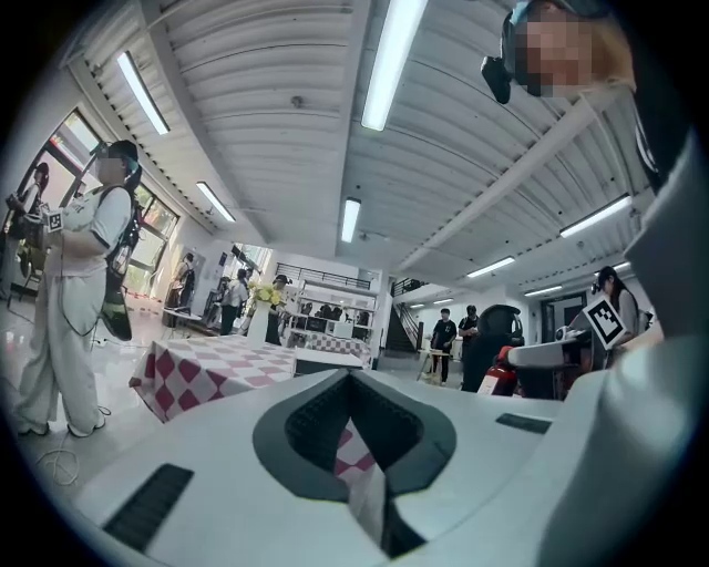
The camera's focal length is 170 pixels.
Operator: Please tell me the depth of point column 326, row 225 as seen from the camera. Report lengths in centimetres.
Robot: 343.8
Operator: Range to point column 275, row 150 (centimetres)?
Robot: 178.1
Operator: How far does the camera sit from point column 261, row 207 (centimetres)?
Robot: 308.4
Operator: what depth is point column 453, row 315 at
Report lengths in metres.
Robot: 5.138
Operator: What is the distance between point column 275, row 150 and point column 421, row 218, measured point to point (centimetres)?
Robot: 253.2
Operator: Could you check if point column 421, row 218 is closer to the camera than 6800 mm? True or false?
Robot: true
